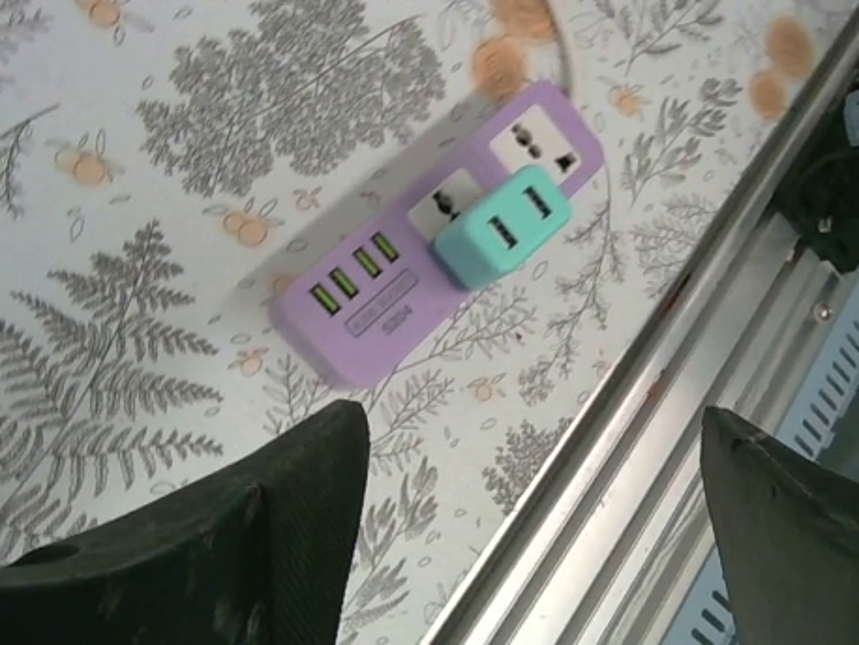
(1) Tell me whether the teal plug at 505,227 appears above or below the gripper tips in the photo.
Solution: above
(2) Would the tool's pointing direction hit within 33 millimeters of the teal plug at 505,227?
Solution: no
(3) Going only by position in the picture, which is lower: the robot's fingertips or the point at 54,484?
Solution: the point at 54,484
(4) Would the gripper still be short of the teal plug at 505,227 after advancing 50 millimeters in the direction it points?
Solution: yes
